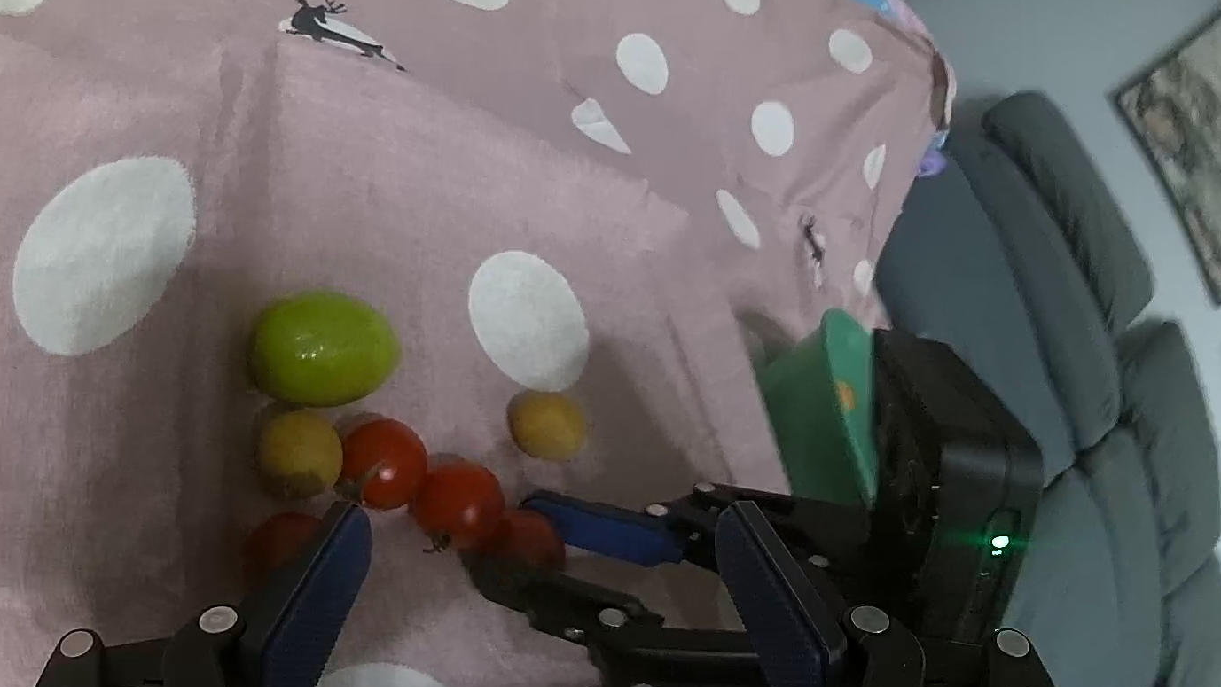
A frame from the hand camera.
In standard image pixel coordinates, would the check x(the green fruit located at column 321, row 350) > x(the round yellow fruit located at column 548, row 422) pass? No.
Suppose the round yellow fruit located at column 548, row 422 got nudged directly away from the green fruit located at column 321, row 350. Would it move to the right or left in the image? Right.
If this photo were printed across a two-page spread, which page would the red tomato located at column 385, row 458 be on, left or right? Left.
